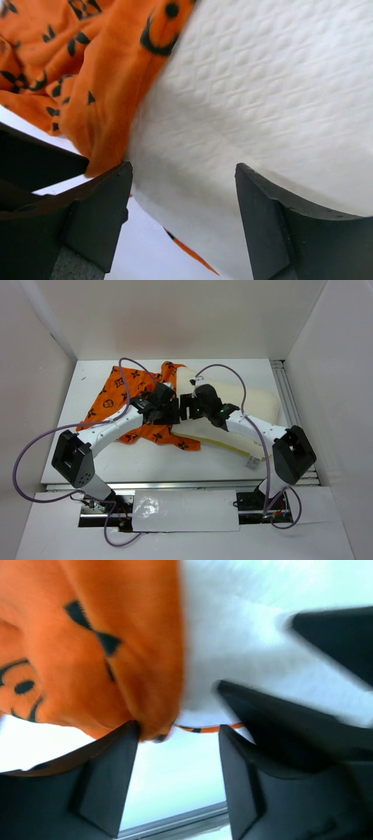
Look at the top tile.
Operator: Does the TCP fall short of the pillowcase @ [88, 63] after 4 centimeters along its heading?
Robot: Yes.
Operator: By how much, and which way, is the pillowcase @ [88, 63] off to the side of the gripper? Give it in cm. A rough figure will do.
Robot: Left by 7 centimeters.
